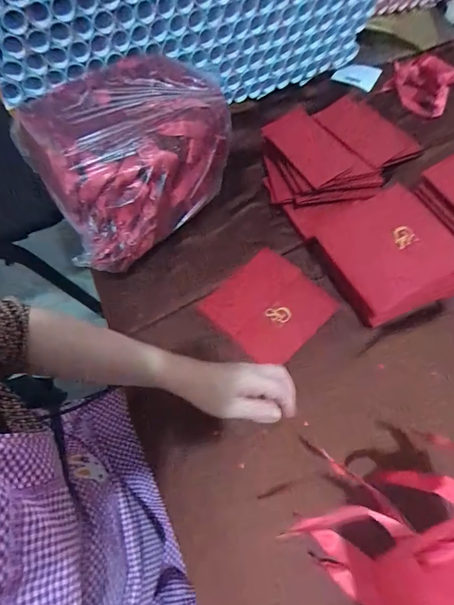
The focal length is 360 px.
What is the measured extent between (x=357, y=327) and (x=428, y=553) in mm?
270

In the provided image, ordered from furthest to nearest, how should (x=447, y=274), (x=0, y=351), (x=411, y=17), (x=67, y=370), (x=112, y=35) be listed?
(x=411, y=17), (x=112, y=35), (x=447, y=274), (x=67, y=370), (x=0, y=351)

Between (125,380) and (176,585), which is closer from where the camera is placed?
(125,380)

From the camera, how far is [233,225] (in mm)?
554

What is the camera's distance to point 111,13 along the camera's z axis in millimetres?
488

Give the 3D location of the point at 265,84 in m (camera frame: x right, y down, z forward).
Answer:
(0.070, -0.394, 0.660)

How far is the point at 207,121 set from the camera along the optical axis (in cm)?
45.1

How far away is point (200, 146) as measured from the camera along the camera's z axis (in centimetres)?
45.7

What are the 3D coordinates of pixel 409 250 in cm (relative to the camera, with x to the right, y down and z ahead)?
(23.1, -6.5, 46.4)

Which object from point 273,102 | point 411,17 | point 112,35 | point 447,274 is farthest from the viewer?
point 411,17

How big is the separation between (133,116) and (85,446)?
433mm

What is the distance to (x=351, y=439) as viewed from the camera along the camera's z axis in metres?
0.426

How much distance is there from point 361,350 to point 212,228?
275mm

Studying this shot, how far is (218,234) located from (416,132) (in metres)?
0.418

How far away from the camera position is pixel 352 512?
11.56 inches

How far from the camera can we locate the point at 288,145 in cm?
58.6

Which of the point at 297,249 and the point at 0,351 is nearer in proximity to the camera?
the point at 0,351

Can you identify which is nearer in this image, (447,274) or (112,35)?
(447,274)

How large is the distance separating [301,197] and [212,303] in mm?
200

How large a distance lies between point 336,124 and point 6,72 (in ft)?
1.628

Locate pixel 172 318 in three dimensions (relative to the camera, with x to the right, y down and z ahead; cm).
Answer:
(-7.7, 2.3, 50.0)

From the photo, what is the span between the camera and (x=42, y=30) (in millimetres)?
475

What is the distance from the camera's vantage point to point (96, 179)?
1.384 feet
